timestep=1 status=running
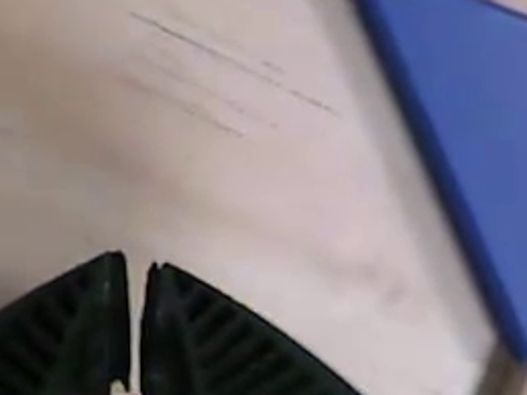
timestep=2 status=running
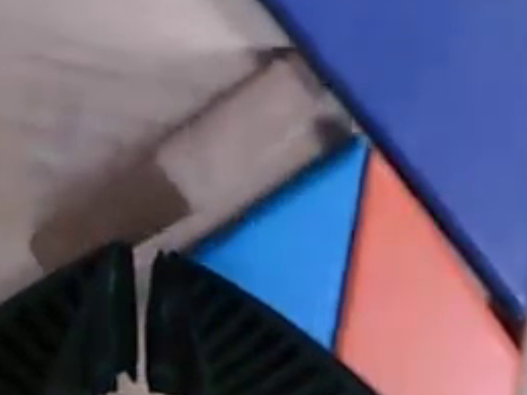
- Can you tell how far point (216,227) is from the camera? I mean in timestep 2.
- The distance between the camera and point (216,227) comes out to 0.129 m.
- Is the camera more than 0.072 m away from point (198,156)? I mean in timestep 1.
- yes
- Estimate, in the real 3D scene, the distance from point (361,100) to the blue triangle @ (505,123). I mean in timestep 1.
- The distance from point (361,100) to the blue triangle @ (505,123) is 0.021 m.
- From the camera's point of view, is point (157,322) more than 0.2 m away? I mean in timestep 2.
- no
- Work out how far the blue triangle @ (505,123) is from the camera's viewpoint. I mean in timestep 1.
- The z-distance from the camera to the blue triangle @ (505,123) is 0.138 m.
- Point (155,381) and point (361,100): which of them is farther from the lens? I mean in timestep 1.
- Between point (361,100) and point (155,381), the one that lies farther from the camera is point (361,100).
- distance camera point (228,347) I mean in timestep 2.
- The range from the camera to point (228,347) is 0.107 m.
